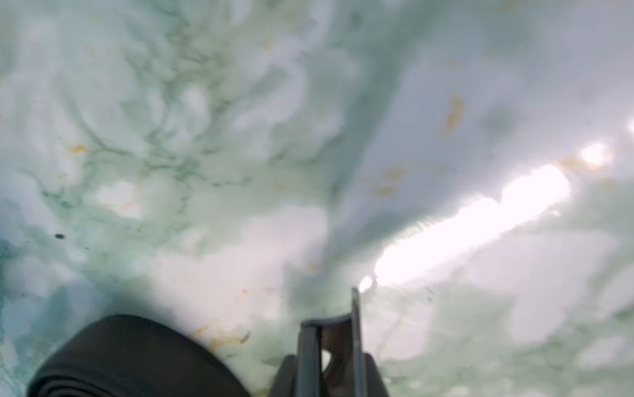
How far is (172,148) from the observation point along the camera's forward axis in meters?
0.120

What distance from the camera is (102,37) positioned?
4.24 inches

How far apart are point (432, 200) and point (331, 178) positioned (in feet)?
0.101

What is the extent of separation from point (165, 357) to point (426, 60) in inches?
6.05

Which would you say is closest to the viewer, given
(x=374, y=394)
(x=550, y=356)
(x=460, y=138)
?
(x=374, y=394)

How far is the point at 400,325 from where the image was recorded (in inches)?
5.02

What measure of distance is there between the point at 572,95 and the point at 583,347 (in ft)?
0.254

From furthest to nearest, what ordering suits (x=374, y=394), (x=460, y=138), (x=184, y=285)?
(x=184, y=285), (x=460, y=138), (x=374, y=394)

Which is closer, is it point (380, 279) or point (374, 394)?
point (374, 394)

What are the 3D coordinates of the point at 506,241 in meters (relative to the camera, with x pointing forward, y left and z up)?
(0.101, -0.056, -0.012)

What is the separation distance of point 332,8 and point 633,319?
0.391 ft

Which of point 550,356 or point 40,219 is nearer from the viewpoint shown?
point 550,356

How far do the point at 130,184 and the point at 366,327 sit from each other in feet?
0.344

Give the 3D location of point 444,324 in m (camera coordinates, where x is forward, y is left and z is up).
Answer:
(0.122, -0.045, -0.041)

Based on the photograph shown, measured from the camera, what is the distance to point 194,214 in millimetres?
131

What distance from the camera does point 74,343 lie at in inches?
6.43

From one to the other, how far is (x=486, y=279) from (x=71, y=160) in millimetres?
159

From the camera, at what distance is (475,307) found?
115 millimetres

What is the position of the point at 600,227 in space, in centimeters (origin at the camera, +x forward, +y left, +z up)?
(9.2, -7.6, -0.7)

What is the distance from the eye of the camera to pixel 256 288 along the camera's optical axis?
140 mm

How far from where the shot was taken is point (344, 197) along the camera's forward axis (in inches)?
4.31

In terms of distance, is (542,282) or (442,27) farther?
(542,282)

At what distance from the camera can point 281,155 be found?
4.29 inches
